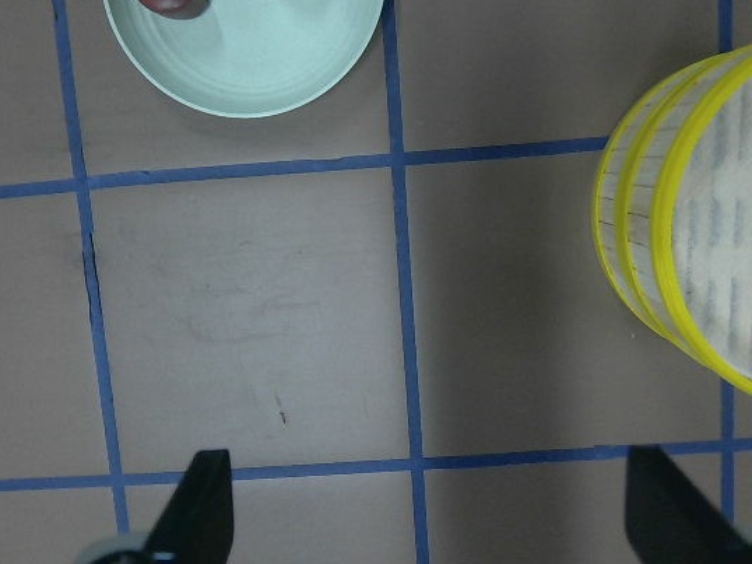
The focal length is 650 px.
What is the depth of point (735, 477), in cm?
50.4
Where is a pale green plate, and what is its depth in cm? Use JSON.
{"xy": [273, 42], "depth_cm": 47.6}
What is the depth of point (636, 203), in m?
0.393
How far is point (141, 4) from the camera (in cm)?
47.1
